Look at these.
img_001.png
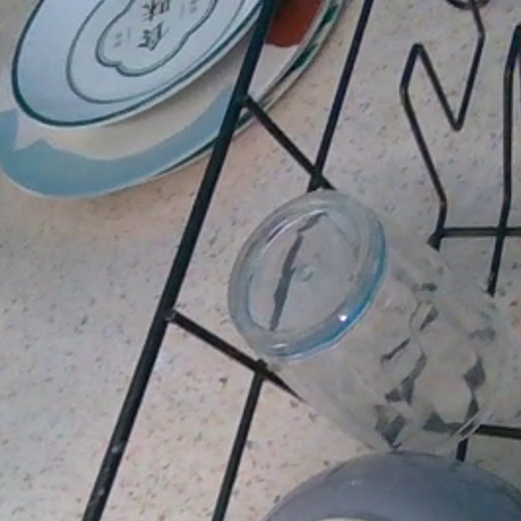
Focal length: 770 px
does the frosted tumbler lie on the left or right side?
right
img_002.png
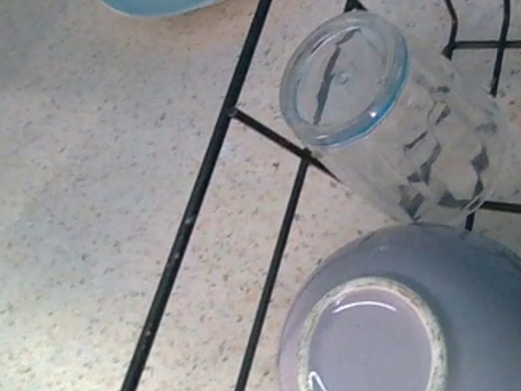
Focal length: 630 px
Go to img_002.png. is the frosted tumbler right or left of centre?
right
